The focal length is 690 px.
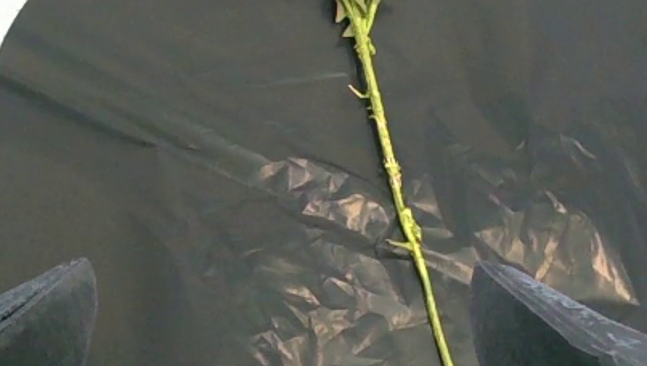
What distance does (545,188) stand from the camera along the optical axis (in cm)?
43.9

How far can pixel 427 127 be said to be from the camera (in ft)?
1.391

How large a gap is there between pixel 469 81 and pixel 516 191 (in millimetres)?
75

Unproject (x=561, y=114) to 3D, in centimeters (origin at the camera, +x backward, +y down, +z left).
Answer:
(-45.6, -4.4, -15.4)

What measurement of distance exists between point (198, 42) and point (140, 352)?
0.573 feet

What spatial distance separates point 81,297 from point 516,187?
337 mm

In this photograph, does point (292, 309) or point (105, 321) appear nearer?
point (105, 321)

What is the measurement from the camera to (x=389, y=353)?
382 mm

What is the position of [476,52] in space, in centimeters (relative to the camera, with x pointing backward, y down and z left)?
(-44.9, -8.4, -9.7)

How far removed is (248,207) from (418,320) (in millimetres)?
115

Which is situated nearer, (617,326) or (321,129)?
(617,326)

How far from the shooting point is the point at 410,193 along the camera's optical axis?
0.409 m

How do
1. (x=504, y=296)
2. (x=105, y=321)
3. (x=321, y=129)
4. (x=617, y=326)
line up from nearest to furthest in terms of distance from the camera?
(x=617, y=326), (x=504, y=296), (x=105, y=321), (x=321, y=129)

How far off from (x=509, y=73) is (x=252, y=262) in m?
0.211

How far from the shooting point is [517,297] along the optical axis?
12.0 centimetres

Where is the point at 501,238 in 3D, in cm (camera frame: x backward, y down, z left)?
(-42.2, 3.4, -10.7)

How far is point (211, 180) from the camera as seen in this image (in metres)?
0.375

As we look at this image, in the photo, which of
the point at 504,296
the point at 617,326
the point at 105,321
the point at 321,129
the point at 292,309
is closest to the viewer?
the point at 617,326

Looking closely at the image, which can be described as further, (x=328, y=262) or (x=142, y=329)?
(x=328, y=262)

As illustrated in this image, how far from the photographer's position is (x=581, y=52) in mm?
474

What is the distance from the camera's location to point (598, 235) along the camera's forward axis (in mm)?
442

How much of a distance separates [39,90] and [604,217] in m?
0.347

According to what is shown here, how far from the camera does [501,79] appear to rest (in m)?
0.449
